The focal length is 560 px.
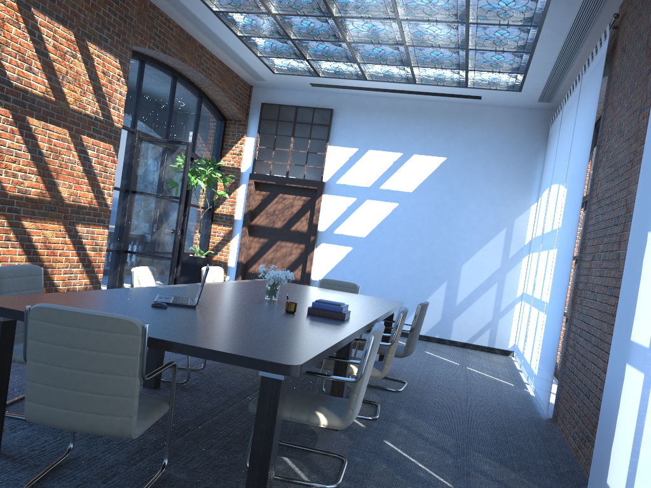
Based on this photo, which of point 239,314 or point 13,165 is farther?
point 13,165

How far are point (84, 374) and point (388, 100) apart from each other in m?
8.14

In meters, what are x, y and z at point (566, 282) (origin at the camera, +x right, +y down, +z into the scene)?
(2.33, 0.15, 5.46)

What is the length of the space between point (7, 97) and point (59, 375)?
3.67m

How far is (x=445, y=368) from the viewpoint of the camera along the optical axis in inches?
287

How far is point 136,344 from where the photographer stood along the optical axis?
245 centimetres

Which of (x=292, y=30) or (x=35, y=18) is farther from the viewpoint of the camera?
(x=292, y=30)

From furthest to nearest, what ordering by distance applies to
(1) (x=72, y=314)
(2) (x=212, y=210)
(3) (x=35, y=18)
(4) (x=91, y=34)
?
(2) (x=212, y=210) → (4) (x=91, y=34) → (3) (x=35, y=18) → (1) (x=72, y=314)

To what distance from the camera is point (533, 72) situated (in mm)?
7436

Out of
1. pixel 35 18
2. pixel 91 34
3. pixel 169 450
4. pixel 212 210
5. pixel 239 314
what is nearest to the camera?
pixel 169 450

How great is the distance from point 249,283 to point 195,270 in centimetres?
281

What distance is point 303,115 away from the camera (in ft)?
32.5

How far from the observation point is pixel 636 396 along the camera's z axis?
2.96 metres

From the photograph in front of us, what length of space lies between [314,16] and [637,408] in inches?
218

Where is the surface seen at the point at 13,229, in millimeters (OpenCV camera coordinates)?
(-2958, -348, 5334)

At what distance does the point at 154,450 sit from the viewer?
333 cm

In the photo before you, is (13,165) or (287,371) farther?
(13,165)

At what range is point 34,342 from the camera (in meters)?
2.47

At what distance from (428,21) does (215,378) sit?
4.52m

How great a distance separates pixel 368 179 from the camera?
31.8ft

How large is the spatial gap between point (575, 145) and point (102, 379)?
218 inches

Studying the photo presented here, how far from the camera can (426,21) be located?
6.34m

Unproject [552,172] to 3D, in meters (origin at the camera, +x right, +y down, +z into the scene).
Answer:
(3.13, -1.30, 7.79)
